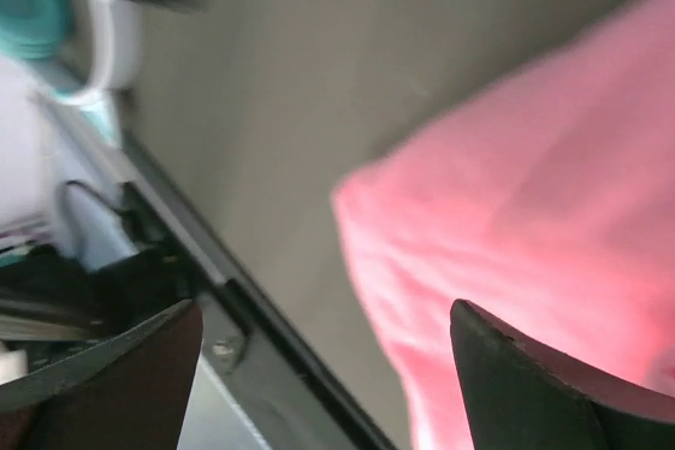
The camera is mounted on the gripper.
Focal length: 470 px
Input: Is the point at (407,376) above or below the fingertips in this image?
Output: Below.
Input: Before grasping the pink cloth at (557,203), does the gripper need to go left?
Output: No.
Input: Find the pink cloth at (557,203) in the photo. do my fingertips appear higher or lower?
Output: Lower.
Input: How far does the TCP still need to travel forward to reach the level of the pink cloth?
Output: 1.0 inches.
